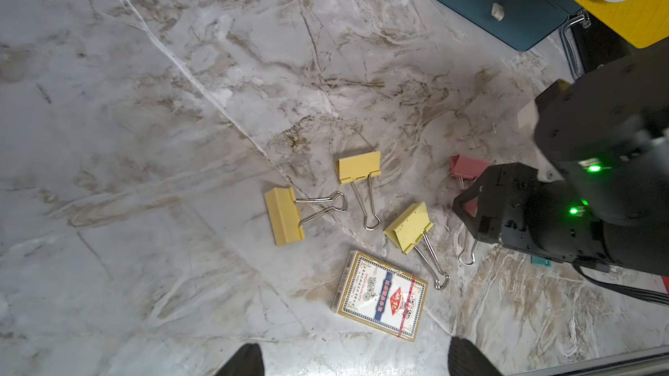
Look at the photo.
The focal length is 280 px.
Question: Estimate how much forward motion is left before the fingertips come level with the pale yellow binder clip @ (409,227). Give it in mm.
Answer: 194 millimeters more.

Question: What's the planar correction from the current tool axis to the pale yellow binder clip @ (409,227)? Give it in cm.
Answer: You'd move 5.8 centimeters to the right and 7.7 centimeters down.

